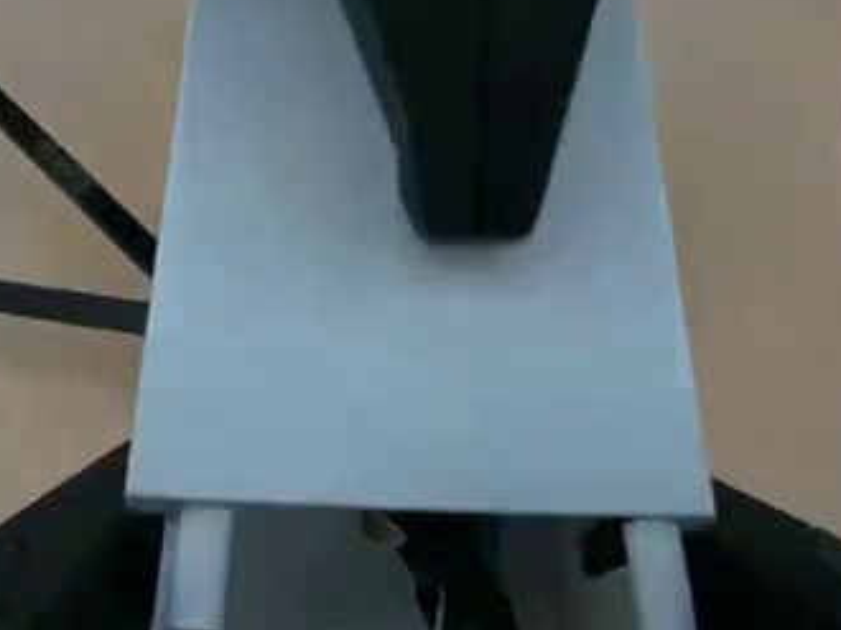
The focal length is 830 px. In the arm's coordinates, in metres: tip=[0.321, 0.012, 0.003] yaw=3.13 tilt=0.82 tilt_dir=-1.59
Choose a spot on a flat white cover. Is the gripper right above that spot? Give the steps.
Flat white cover: at (411, 343)
Where the gripper would land: (388, 467)
Offset right in the picture ≈ 0.000 m
Offset up in the picture ≈ 0.004 m
Picture right, in the arm's axes = (cos(yaw), sin(yaw)) = (cos(3.13), sin(3.13)) = (-1.000, 0.012)
Picture up, in the arm's axes = (-sin(yaw), cos(yaw)) = (-0.012, -1.000)
Move = offset right × picture right + offset up × picture up = 0.000 × (-1.000, 0.012) + 0.004 × (-0.012, -1.000) = (0.000, -0.004) m
Goal = tip + move = (0.321, 0.012) + (0.000, -0.004) = (0.321, 0.008) m
Length of the move = √(0.000² + (-0.004)²) = 0.004 m
Lined up (within 0.02 m)? 0.004 < 0.02, so yes
